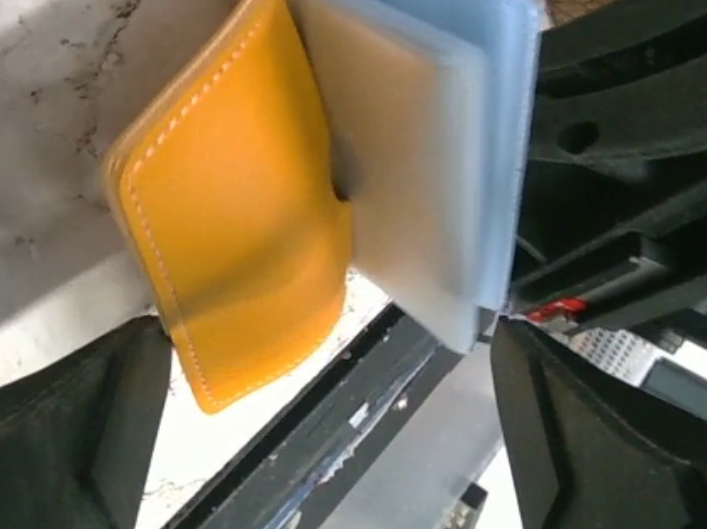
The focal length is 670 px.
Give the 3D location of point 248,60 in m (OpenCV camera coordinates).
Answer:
(-0.019, -0.038, 0.122)

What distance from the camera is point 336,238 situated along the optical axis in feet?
0.561

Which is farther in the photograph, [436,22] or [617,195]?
[617,195]

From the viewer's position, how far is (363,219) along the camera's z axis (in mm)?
170

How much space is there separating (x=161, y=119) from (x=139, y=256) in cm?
2.8

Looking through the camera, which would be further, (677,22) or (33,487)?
(677,22)

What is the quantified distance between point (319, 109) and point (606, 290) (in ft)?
0.290

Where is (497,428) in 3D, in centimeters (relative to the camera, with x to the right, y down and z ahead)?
(18.1, 20.5, 83.6)

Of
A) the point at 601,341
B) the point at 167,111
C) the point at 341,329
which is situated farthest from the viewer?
the point at 601,341

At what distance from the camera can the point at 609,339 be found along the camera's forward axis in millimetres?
892

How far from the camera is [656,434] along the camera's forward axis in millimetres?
81

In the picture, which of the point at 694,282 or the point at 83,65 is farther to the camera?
the point at 694,282

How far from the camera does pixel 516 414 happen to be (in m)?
0.130

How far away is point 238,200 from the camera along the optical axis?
136mm

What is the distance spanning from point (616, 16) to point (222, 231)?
4.03 inches

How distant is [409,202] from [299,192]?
0.97 inches

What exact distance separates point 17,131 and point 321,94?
6.3 cm

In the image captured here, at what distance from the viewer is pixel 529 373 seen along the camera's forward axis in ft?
0.391

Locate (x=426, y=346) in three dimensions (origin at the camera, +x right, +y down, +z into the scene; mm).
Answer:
(46, 52, 420)

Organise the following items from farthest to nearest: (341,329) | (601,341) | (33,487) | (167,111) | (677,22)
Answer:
1. (601,341)
2. (341,329)
3. (677,22)
4. (167,111)
5. (33,487)

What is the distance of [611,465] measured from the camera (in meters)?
0.081

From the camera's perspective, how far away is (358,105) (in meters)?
0.139
